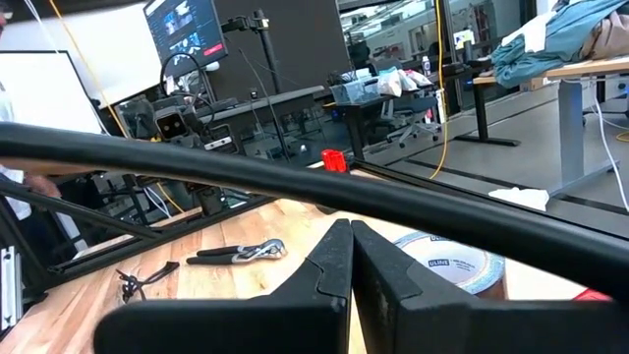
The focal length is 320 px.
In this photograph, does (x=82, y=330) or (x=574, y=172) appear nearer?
(x=82, y=330)

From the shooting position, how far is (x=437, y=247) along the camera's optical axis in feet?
0.977

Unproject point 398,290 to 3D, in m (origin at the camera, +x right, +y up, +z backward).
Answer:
(0.015, -0.022, -0.061)

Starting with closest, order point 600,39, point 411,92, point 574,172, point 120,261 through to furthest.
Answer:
point 120,261
point 600,39
point 574,172
point 411,92

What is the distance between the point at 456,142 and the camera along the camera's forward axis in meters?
3.392

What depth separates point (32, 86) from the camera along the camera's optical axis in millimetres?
2446

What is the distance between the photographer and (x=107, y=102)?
303.9cm

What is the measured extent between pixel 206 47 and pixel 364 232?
1.283 metres

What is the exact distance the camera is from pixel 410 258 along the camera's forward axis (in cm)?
7.5

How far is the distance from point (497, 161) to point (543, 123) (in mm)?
1082

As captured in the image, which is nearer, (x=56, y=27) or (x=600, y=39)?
(x=600, y=39)

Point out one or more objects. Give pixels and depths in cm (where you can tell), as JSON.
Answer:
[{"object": "safety glasses", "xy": [138, 281]}, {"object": "tape roll", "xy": [452, 264], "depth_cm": 28.0}, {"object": "pliers", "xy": [241, 253], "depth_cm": 53.0}]

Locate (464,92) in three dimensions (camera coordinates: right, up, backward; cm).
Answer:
(184.9, 108.7, -406.5)

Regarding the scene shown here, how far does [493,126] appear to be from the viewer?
353.3cm

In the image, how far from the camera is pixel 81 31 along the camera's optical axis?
113.65 inches

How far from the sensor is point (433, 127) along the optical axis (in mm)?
3890

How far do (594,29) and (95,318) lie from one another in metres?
1.902

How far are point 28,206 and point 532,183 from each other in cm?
249.5
